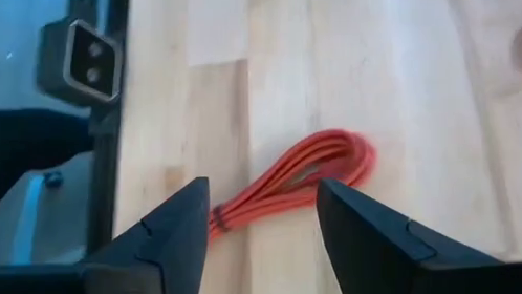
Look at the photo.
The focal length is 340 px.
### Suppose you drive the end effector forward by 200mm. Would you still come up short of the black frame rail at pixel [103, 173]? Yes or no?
No.

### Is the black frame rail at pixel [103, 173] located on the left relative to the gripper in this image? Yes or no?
Yes.

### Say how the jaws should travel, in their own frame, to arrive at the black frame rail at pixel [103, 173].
Left by 106mm; down by 58mm; forward by 120mm.

